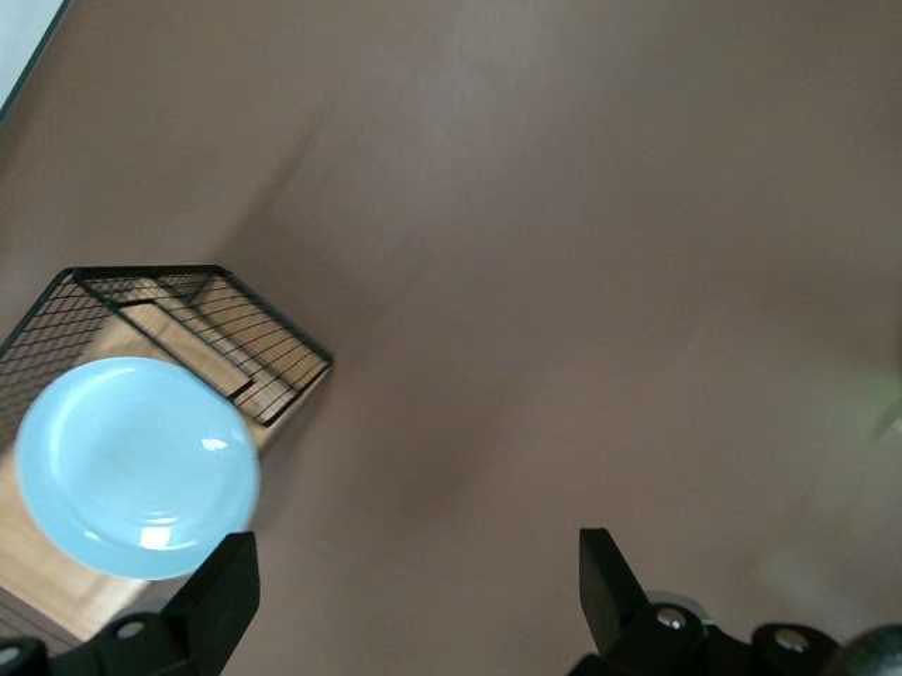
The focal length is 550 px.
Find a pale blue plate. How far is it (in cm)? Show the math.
Location: (138, 471)
Edge pixels: (50, 537), (220, 396)
Size in the image = √((220 − 50)² + (537 − 396)²) = 221 px
Physical size ≈ 17.6 cm
Depth = focal length × physical size / size in the image = 550 × 17.6 / 221 = 43.8 cm
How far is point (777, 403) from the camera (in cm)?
62.6
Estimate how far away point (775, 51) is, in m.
0.563
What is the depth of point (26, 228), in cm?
56.3
